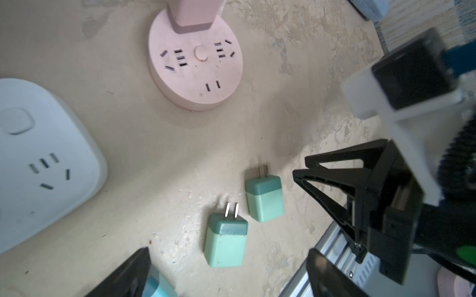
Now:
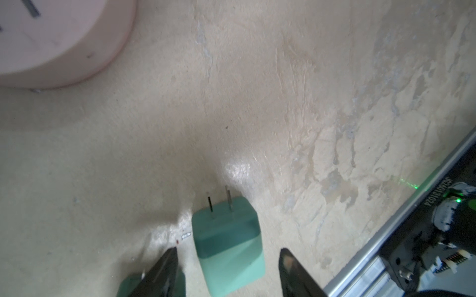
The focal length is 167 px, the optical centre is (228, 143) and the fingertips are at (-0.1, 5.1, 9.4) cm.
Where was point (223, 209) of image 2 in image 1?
[263, 176]
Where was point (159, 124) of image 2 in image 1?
[235, 132]
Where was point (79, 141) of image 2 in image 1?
[203, 135]
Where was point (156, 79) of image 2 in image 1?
[235, 112]
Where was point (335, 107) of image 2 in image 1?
[309, 135]
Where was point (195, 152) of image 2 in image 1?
[247, 148]
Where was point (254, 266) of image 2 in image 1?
[279, 205]
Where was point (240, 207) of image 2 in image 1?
[271, 175]
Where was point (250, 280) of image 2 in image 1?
[277, 214]
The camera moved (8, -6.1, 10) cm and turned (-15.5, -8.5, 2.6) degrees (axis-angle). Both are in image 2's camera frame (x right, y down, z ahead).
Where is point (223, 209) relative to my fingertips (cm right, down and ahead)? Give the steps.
In image 1: (263, 176)
Lens distortion: small
Without the rotation = (263, 176) rotated by (15.5, 8.5, -2.6) degrees = (290, 129)
Shift in y = 129 − 209 = -80 px
Pixels from centre = 129 − 143 = -14 px
Depth = (focal length × move down − pixels from centre × move ahead) / shift = (167 × (-6.1) − (-14) × 10) / (-80) = (-1018.7 − (-140)) / (-80) = -878.7 / (-80) = 11.0 cm
Right of the camera ≈ -0.3 cm
Down from the camera ≈ 4.1 cm
From the fingertips = (right, down, depth) − fingertips = (-0.3, 4.1, 11.0) − (-0.1, 5.1, 9.4) = (-0.2, -1.0, 1.6) cm
Between the fingers? no
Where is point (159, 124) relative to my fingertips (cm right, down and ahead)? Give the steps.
In image 1: (235, 132)
Lens distortion: small
Without the rotation = (235, 132) rotated by (15.5, 8.5, -2.6) degrees = (260, 83)
Shift in x = 260 − 159 = 101 px
Pixels from centre = 260 − 228 = 32 px
Depth = (focal length × move right − pixels from centre × move ahead) / shift = (167 × 8 − 32 × 10) / 101 = (1336 − 320) / 101 = 1016 / 101 = 10.1 cm
Right of the camera = (x − centre x) × depth / focal length = (159 − 228) × 10.1 / 167 = -4.2 cm
Down from the camera = (y − centre y) × depth / focal length = (124 − 143) × 10.1 / 167 = -1.1 cm
From the fingertips = (right, down, depth) − fingertips = (-4.2, -1.1, 10.1) − (-0.1, 5.1, 9.4) = (-4.1, -6.2, 0.7) cm
Between the fingers? no
